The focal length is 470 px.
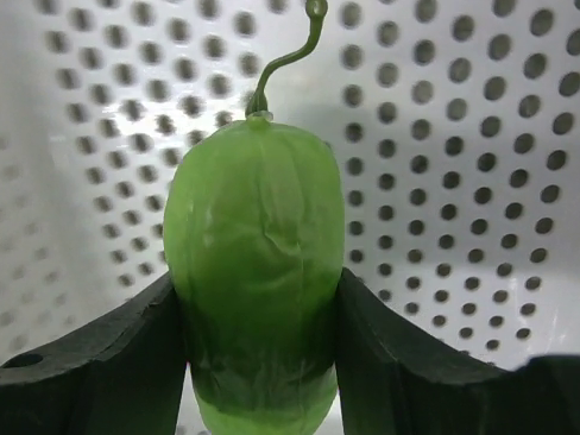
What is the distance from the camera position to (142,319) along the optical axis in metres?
0.097

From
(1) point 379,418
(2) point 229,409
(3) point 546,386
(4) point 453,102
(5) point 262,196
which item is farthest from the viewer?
(4) point 453,102

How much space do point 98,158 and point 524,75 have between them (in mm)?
145

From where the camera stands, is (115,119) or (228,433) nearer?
(228,433)

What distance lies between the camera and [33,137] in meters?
0.164

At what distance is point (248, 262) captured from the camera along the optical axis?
0.103 metres

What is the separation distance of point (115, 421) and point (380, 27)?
12.3cm

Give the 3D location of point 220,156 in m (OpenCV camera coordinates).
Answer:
(-0.015, -0.013, 0.101)

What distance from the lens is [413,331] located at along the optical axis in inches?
3.63

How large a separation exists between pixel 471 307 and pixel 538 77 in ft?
0.282

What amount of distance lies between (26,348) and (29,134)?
0.257 ft

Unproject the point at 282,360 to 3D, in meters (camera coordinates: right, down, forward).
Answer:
(-0.002, 0.035, 0.113)

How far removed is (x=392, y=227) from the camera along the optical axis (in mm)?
168

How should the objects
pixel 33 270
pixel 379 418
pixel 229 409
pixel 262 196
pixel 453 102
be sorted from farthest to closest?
1. pixel 33 270
2. pixel 453 102
3. pixel 229 409
4. pixel 262 196
5. pixel 379 418

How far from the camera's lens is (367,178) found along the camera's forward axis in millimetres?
161

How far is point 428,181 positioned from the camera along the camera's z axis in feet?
0.521

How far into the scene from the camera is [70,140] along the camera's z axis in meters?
0.167

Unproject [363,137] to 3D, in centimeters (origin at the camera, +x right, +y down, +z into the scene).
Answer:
(2.4, -2.6, 15.4)

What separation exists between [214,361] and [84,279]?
0.101m

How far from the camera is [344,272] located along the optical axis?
0.135 m

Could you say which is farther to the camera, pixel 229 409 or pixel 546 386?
pixel 229 409

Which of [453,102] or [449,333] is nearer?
[453,102]

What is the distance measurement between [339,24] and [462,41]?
3.6 cm
